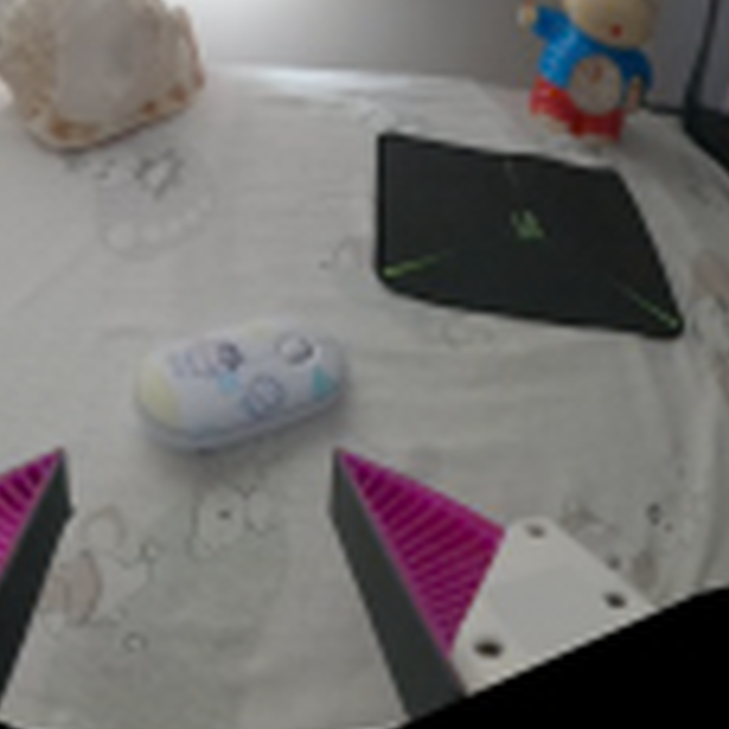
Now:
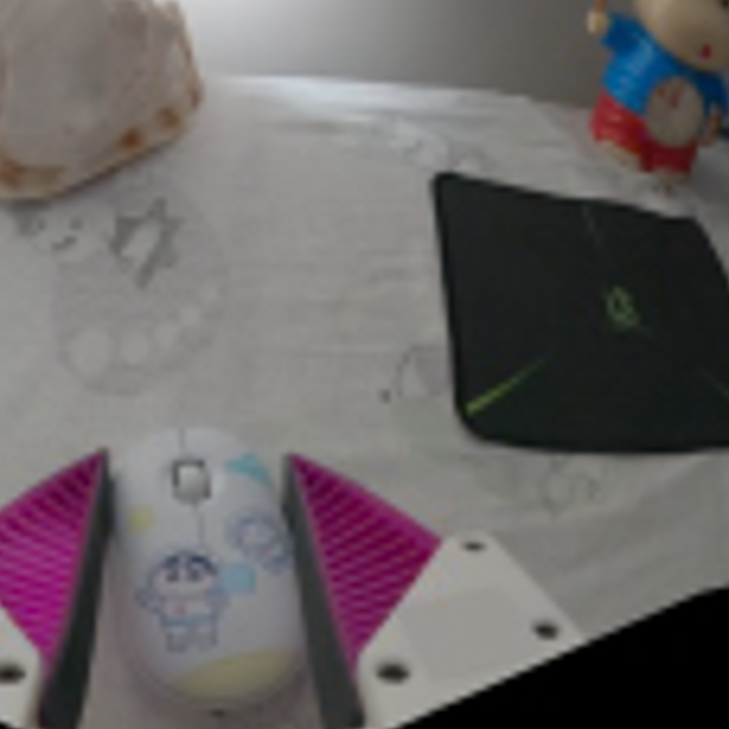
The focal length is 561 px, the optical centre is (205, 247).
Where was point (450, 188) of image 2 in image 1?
[391, 143]
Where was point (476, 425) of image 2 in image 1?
[391, 283]
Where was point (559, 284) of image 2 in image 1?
[472, 206]
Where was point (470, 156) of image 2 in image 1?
[412, 122]
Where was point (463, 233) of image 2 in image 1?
[396, 171]
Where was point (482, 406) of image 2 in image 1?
[397, 273]
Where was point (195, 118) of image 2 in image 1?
[198, 95]
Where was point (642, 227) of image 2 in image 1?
[559, 173]
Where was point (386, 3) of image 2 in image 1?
[364, 9]
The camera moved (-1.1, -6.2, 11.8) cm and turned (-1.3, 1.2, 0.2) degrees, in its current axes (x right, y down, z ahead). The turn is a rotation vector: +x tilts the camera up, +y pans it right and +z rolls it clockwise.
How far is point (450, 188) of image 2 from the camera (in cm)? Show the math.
Same point in image 1: (391, 143)
Lens distortion: too large to triangulate
Estimated depth ≈ 34.3 cm
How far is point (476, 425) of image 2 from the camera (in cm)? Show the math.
Same point in image 1: (391, 283)
Lens distortion: too large to triangulate
Estimated depth ≈ 21.5 cm
